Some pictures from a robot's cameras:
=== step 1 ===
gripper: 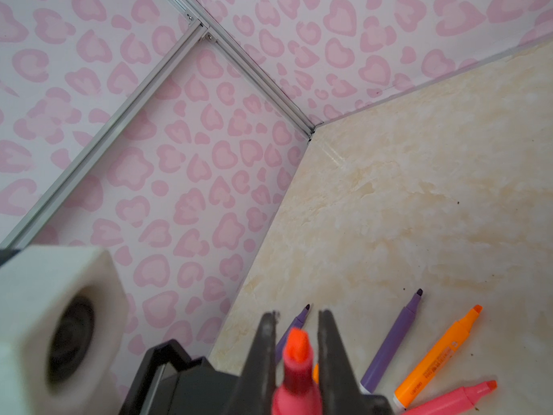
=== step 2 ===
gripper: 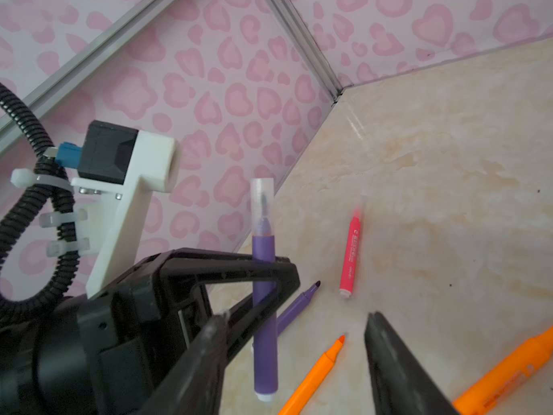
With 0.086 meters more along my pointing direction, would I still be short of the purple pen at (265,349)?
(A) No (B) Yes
(A)
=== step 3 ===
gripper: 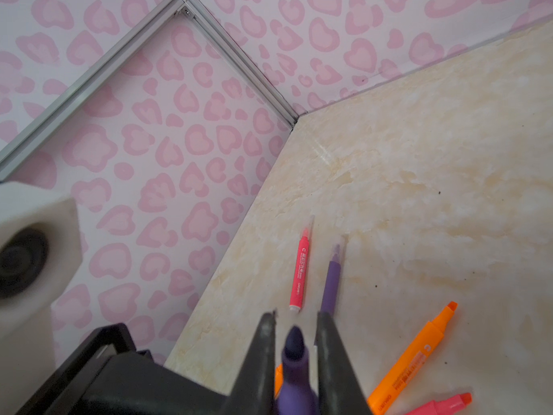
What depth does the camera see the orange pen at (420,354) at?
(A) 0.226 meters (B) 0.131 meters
(A)
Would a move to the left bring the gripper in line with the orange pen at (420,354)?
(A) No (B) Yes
(A)
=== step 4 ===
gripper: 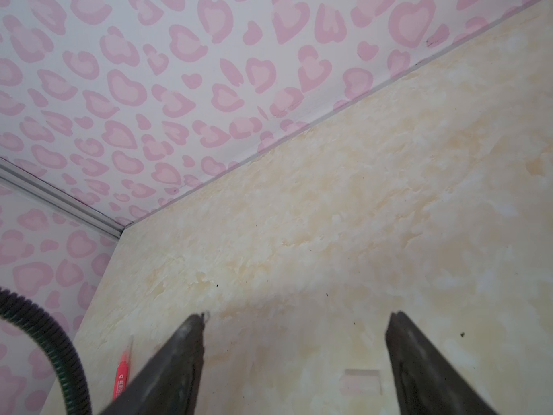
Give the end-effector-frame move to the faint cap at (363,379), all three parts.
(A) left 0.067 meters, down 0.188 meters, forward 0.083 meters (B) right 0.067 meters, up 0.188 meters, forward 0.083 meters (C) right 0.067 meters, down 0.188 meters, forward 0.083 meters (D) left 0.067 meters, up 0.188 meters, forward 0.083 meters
(C)
